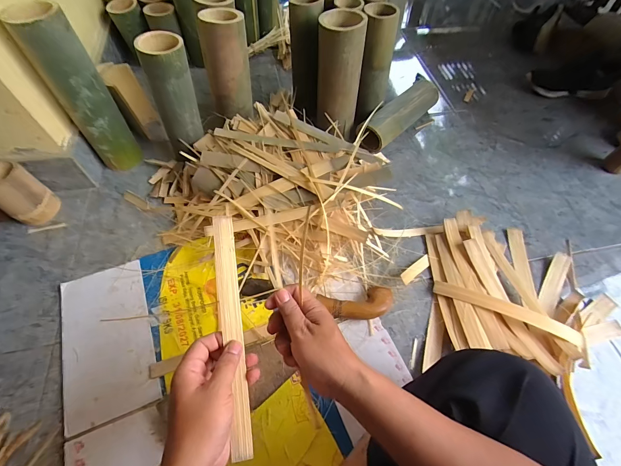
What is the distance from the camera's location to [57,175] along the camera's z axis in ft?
2.33

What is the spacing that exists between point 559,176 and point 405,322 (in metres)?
0.61

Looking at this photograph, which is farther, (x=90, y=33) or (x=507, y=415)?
(x=90, y=33)

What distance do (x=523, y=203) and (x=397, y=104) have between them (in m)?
0.40

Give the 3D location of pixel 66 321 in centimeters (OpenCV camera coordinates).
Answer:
(-44.7, 16.1, 56.0)

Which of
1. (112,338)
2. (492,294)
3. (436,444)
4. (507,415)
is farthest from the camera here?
(492,294)

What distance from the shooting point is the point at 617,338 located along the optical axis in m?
0.58

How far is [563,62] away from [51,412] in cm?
164.1

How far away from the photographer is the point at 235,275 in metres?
0.37

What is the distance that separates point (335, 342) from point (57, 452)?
18.75 inches

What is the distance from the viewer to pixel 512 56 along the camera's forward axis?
113.5 cm

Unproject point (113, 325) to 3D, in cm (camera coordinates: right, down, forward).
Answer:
(-36.0, 16.8, 55.8)

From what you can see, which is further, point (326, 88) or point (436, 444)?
point (326, 88)

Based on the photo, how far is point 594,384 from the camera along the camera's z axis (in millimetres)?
531

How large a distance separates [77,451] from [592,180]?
1222 millimetres

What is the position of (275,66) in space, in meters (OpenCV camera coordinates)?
(-0.118, -0.561, 1.030)

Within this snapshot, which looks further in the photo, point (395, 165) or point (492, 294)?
point (395, 165)

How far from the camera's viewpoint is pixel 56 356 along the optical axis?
1.761 feet

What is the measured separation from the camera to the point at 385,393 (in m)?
0.32

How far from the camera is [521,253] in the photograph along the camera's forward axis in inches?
26.06

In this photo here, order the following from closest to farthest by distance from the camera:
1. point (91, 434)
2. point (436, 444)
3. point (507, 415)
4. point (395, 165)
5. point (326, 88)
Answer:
point (436, 444) → point (507, 415) → point (91, 434) → point (326, 88) → point (395, 165)

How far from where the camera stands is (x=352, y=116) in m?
0.80

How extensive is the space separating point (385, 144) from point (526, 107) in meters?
0.53
